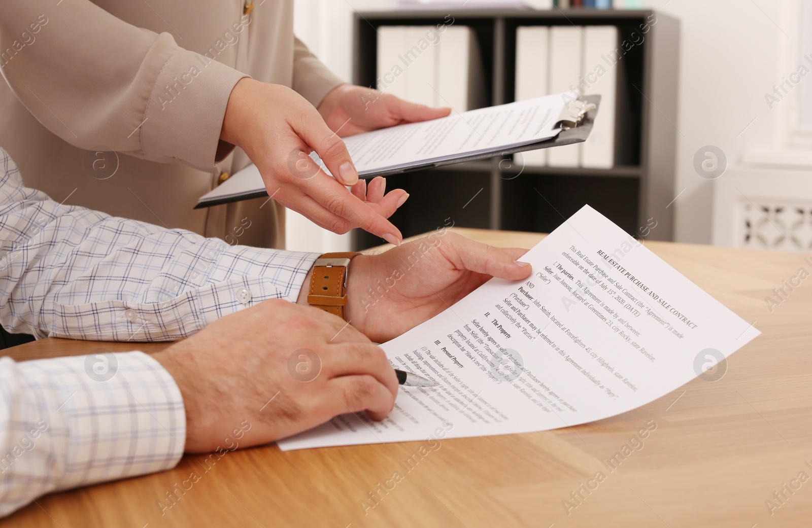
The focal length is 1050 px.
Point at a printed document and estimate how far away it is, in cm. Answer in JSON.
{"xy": [551, 345], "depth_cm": 56.5}
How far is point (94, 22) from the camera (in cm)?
65.9
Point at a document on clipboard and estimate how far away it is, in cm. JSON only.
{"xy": [445, 140], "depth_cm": 69.9}
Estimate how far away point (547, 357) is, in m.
0.56
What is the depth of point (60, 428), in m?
0.47
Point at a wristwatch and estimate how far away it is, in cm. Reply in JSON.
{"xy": [331, 283], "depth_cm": 66.3}
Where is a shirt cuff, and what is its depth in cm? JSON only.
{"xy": [189, 111], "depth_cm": 65.9}
